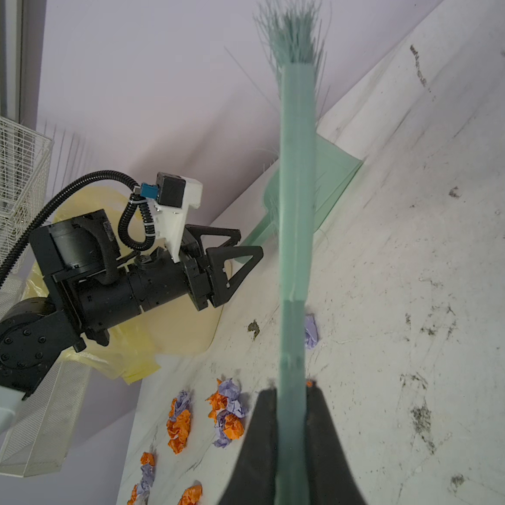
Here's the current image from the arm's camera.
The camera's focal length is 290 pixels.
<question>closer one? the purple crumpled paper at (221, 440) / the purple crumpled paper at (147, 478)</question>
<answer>The purple crumpled paper at (221, 440)</answer>
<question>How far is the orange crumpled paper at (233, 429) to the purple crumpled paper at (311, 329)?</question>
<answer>Approx. 16.5 cm</answer>
